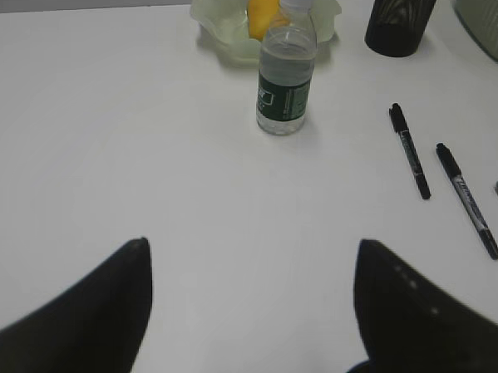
Operator: Still short of the bottle after the jaws advance 20 inches straight ahead? (Y/N)
Robot: N
Operator: Operator question: is the pen seen at <451, 165> on the right of the gripper? (Y/N)
Robot: Y
Operator: left or right of the jaws: the bottle
Tell me briefly.
Robot: Right.
Operator: Tell me the along-axis distance from the gripper's tips to the pen seen at <451, 165>. I need it in inches. Round it. Tell me briefly.
Robot: About 13 inches, forward only.
